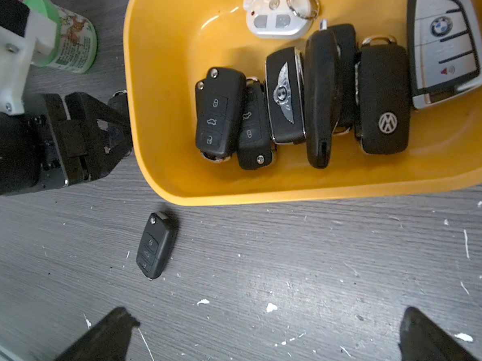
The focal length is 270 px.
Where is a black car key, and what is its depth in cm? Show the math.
Position in the image: (383, 62)
Edges: (356, 95), (410, 95)
Size in pixels = 410 - 356 = 54 px
Physical size ~ 3.2 cm
Depth = focal length * physical size / size in pixels = 270 * 3.2 / 54 = 16.0 cm
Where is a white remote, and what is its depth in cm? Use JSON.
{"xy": [448, 68], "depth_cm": 15.6}
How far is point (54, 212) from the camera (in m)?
0.401
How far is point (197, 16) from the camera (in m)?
0.229
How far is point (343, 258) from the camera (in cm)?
20.9
